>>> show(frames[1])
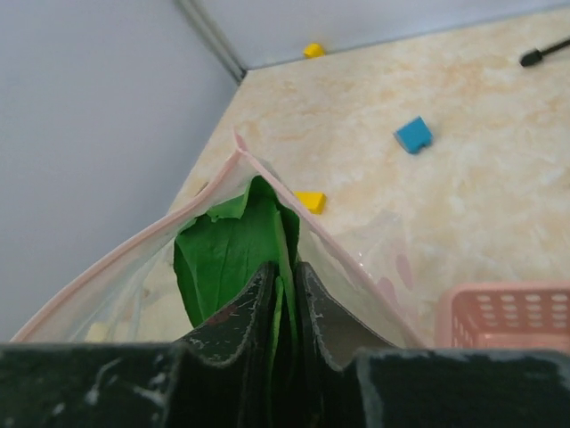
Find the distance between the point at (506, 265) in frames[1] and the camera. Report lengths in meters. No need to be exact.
About 0.33 metres.
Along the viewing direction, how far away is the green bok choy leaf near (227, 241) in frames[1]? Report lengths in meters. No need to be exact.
About 0.15 metres.
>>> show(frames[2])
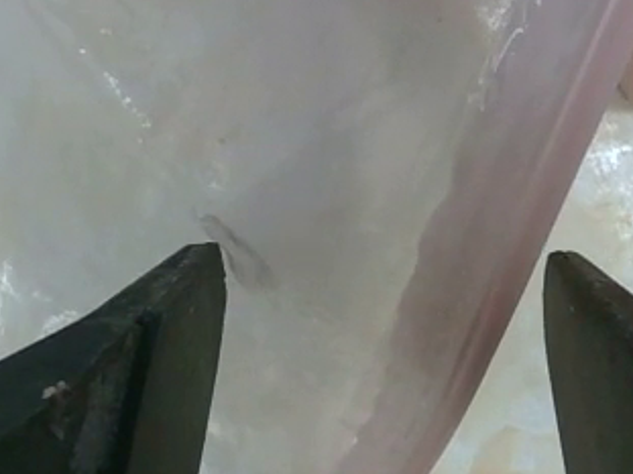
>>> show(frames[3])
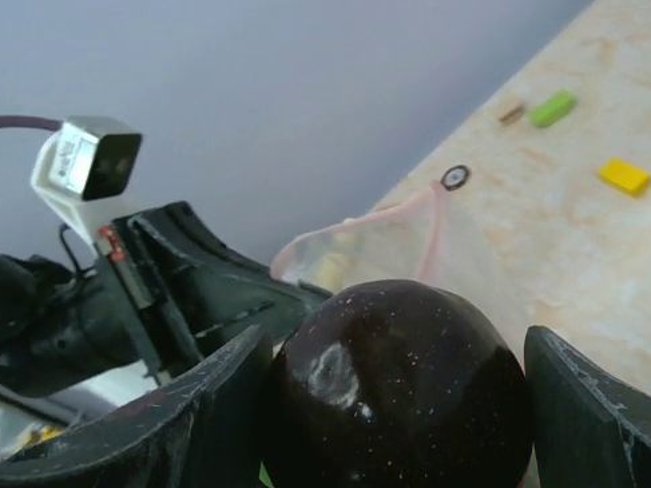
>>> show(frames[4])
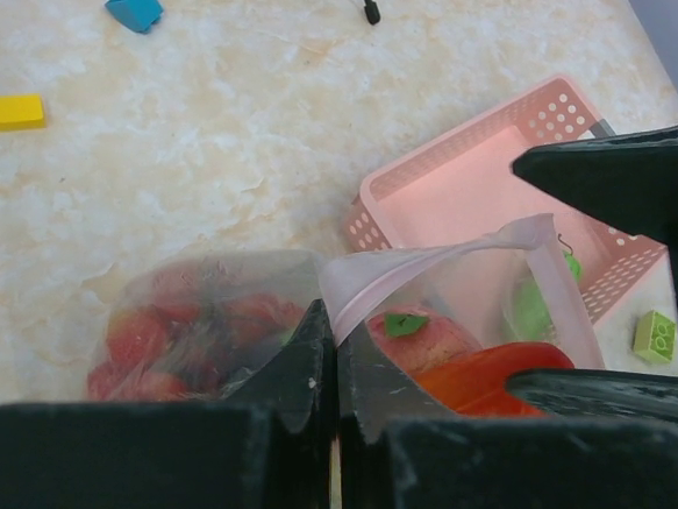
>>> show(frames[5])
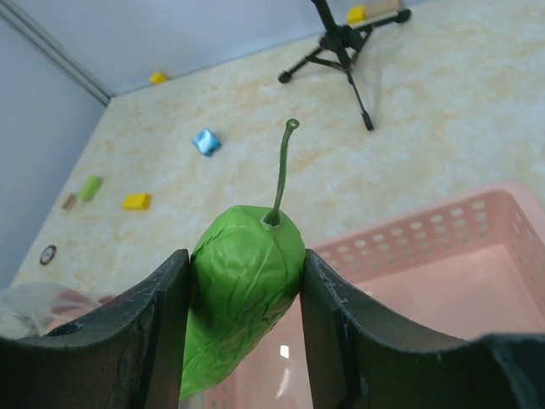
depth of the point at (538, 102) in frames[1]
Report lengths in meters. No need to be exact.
About 0.40 metres.
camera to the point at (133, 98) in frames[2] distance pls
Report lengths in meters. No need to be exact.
About 0.20 metres.
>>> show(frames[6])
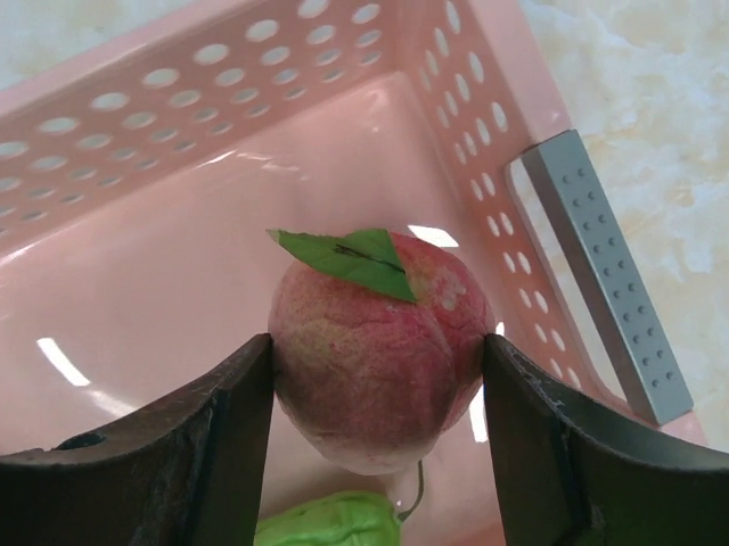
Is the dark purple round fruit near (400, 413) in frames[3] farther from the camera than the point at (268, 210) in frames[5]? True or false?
False.
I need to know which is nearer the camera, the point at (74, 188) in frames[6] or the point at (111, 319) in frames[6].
The point at (74, 188) in frames[6].
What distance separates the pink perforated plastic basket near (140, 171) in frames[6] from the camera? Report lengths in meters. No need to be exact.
About 0.19 metres.
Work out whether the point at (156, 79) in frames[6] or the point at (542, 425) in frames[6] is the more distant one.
The point at (156, 79) in frames[6].
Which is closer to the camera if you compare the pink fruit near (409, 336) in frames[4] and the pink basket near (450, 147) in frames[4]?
The pink fruit.
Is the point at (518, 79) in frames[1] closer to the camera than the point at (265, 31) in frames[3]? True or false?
True.
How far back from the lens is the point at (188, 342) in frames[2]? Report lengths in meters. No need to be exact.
About 0.12 metres.
